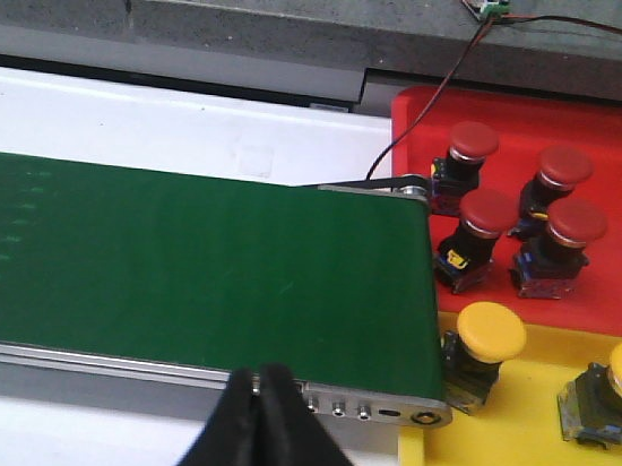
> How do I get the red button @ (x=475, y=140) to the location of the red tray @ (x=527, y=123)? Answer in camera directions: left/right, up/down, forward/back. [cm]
right 9.3, up 3.9, forward 11.3
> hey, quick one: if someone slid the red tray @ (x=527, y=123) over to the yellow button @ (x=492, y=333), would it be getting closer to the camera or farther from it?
closer
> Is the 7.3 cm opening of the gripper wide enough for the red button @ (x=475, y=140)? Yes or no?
yes
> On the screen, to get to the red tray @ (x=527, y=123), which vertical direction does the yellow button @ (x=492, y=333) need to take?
up
